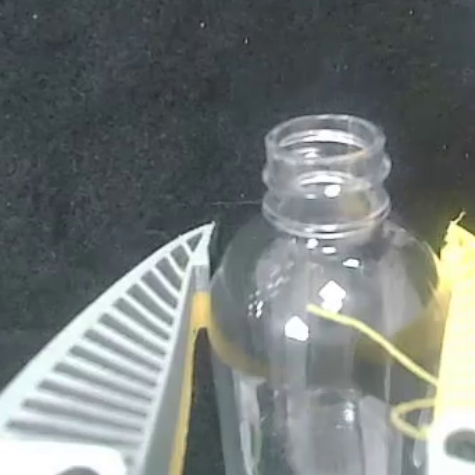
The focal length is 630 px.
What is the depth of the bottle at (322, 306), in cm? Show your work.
True span ≈ 3.9 cm
Edge pixels: (211, 306), (432, 306)
Span in the image = 432 - 211 = 221 px
Distance from the camera = focal length · true span / span in the image = 630 · 3.9 / 221 = 11.1 cm
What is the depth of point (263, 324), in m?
0.107
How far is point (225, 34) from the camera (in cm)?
15.8
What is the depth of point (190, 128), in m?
0.160
